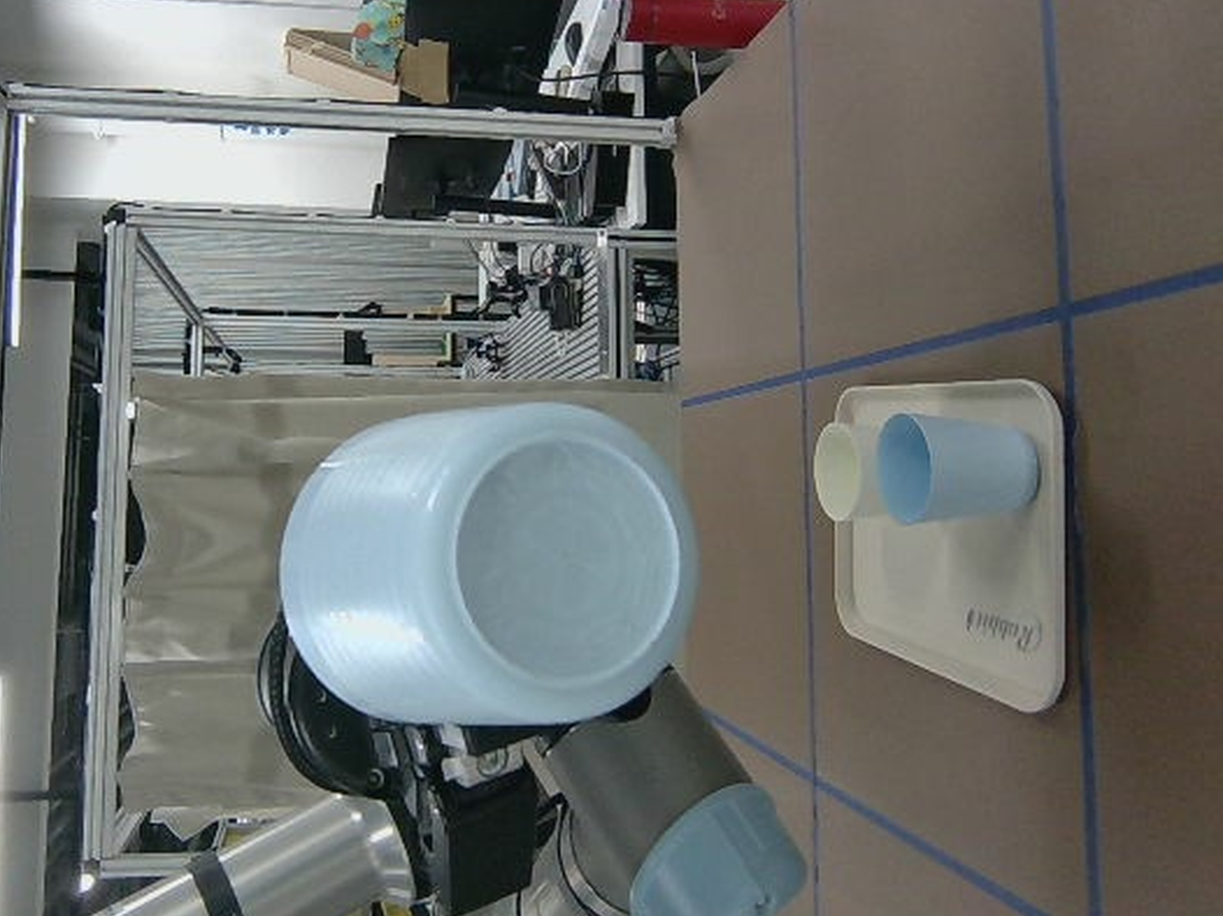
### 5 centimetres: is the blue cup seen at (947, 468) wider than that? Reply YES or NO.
YES

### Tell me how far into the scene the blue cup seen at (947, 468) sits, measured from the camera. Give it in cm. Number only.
69.5

